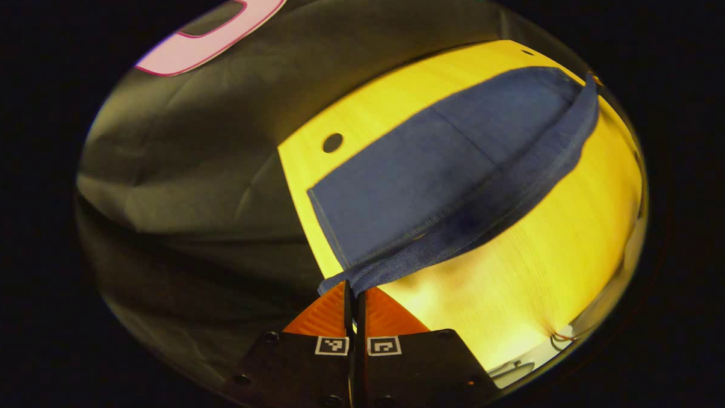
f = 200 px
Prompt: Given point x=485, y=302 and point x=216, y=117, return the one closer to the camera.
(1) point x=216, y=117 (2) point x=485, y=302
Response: 2

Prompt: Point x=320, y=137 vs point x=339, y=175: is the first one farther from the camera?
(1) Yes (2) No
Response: 1

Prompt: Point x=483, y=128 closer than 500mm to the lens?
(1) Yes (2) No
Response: 1

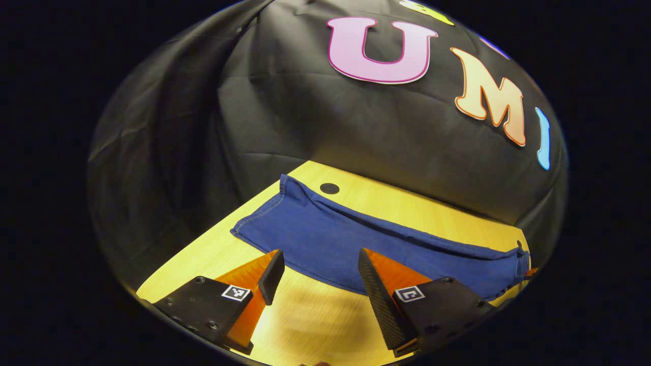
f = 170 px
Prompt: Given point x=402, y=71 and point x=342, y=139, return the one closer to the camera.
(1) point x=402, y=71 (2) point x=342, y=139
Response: 1

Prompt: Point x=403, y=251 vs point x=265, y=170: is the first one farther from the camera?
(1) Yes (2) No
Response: 2

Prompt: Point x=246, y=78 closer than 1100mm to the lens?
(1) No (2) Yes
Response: 2

